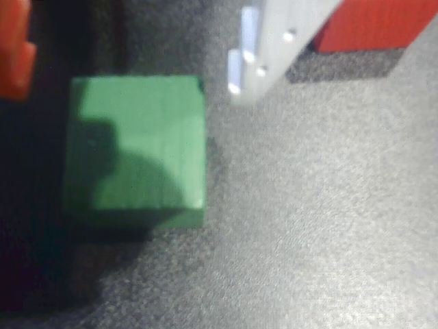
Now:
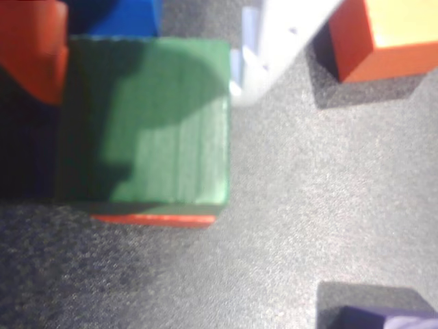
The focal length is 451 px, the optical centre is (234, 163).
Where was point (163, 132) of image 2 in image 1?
moved
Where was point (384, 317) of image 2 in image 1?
out of view
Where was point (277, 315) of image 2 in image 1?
out of view
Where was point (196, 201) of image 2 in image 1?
moved
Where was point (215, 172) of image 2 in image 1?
moved
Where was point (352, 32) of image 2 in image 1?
out of view
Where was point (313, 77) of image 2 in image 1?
out of view
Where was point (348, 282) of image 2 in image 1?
out of view
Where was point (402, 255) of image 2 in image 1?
out of view
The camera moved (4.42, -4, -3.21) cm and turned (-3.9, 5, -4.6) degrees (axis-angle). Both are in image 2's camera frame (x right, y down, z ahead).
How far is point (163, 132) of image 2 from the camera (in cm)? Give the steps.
Match in image 1: it moved, so can't triangulate
Depth ≈ 9.4 cm
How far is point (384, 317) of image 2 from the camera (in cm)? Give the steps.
Match in image 1: out of view, so can't triangulate
Depth ≈ 11.5 cm
